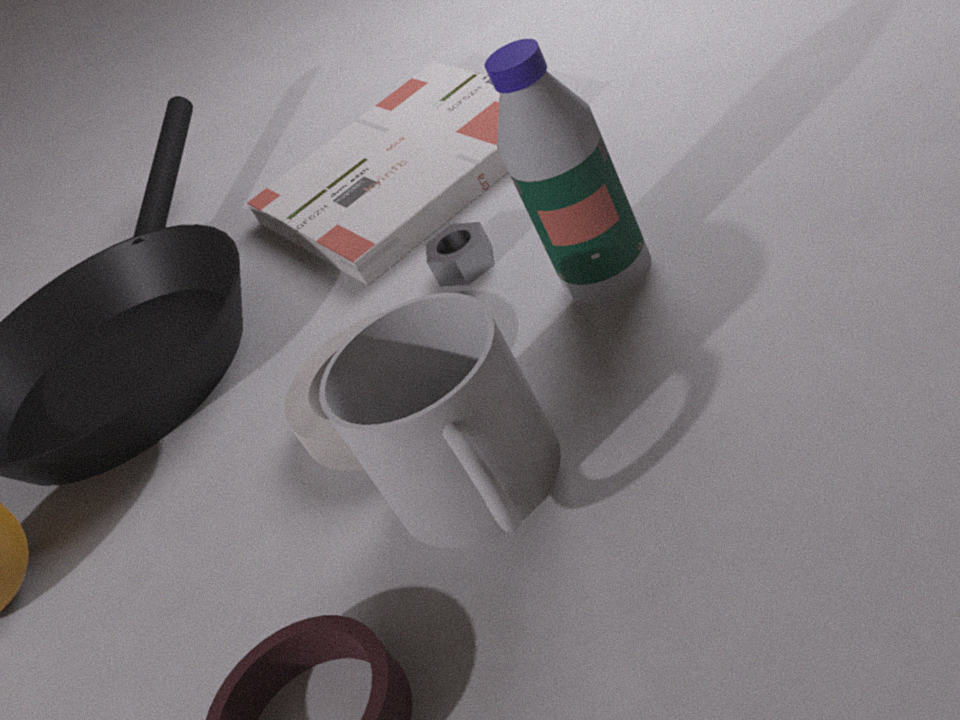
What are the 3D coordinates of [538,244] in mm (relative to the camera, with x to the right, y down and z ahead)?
(37, -73, 729)

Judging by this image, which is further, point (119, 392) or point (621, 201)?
point (119, 392)

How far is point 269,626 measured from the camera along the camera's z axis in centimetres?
57.7

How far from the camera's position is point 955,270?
562mm

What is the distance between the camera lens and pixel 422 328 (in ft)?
1.924

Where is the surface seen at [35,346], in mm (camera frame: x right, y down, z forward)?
(-337, -10, 873)

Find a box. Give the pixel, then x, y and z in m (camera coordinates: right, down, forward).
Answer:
(391, 174), at (-0.064, -0.135, 0.835)

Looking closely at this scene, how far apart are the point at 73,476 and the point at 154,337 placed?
0.139 m

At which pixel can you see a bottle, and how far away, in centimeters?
(565, 178), 60.5 centimeters

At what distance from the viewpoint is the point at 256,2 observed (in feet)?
4.410

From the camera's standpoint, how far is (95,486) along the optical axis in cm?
73.5

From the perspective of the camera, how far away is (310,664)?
1.784 ft

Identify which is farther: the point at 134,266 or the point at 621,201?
the point at 134,266

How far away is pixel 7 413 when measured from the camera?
0.837 metres

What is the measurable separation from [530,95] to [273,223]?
34.1 centimetres

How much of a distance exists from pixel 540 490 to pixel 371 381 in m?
0.104

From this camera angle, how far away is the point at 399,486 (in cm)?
54.0

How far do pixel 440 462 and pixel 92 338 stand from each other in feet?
1.492
